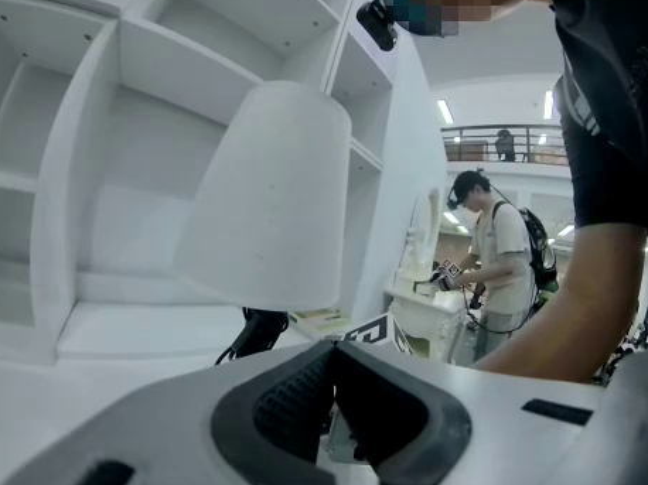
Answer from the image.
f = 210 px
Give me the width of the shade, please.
111 mm
